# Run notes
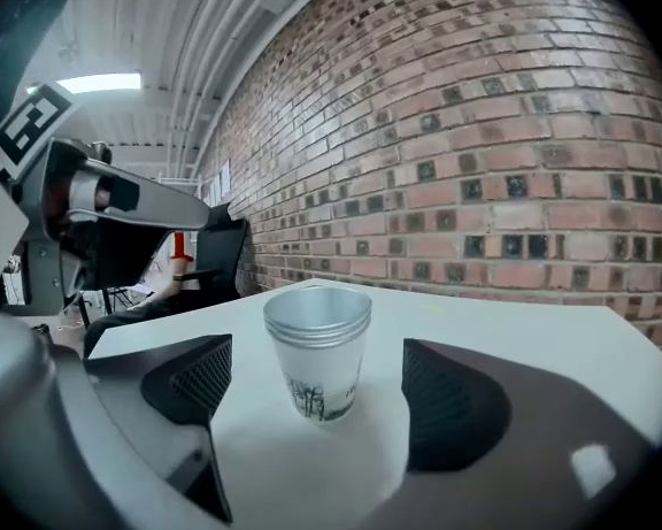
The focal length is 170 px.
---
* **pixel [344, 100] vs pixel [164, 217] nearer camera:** Pixel [164, 217]
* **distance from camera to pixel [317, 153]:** 51.9 centimetres
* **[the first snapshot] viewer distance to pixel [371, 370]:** 16.1 centimetres
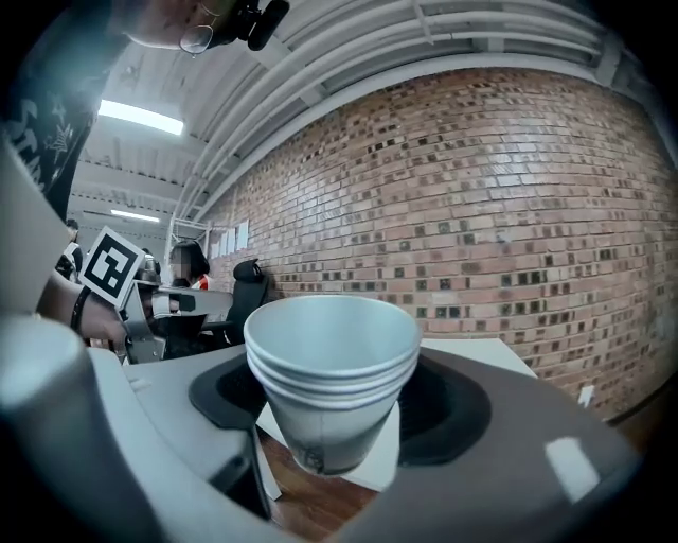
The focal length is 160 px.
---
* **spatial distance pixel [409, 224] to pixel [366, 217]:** 21.0 centimetres
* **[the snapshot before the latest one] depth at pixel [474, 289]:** 30.8 centimetres
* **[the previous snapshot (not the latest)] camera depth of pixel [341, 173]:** 47.6 centimetres
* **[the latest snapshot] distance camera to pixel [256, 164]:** 140.0 centimetres
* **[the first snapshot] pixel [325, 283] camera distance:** 52.3 centimetres
